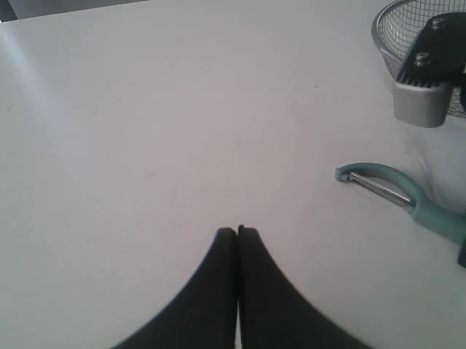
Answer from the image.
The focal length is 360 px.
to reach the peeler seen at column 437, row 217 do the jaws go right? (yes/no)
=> Yes.
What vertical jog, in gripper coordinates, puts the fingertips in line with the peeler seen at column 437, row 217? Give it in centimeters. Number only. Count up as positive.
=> -5.3
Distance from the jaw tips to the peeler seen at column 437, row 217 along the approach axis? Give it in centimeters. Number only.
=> 11.7
